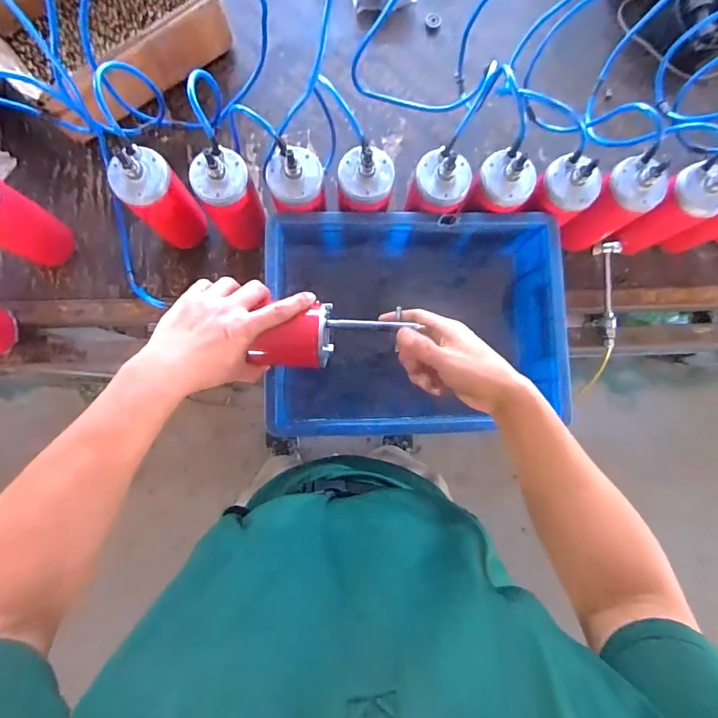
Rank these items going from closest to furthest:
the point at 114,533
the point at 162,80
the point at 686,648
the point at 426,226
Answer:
1. the point at 686,648
2. the point at 426,226
3. the point at 162,80
4. the point at 114,533

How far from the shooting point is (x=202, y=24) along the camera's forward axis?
0.63 m

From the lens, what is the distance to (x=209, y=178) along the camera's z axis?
0.52 metres

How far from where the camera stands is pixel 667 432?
5.532 feet

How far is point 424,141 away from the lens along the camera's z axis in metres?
0.71

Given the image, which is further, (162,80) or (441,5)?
(441,5)

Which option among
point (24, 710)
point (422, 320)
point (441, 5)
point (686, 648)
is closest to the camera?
point (24, 710)

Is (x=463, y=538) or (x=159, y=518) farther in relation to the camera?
(x=159, y=518)

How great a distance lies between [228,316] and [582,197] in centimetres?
47.6

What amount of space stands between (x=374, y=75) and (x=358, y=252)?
350 mm

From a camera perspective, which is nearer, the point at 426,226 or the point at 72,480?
the point at 72,480

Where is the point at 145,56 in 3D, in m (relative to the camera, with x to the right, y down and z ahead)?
(-0.307, -0.435, 0.596)

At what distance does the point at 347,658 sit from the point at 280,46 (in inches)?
34.41

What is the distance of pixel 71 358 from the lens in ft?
2.20

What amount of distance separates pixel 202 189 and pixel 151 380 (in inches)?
10.45

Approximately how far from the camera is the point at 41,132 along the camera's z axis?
66.6 cm

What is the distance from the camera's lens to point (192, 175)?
1.709ft

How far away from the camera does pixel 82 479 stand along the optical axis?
1.110 feet

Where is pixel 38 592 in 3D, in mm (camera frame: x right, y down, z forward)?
(-241, 175, 312)

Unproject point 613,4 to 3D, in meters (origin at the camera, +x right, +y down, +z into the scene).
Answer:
(0.459, -0.640, 0.747)

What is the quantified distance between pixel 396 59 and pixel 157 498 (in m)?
1.37

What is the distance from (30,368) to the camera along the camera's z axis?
142.4 cm

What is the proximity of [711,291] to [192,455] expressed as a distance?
1422 millimetres
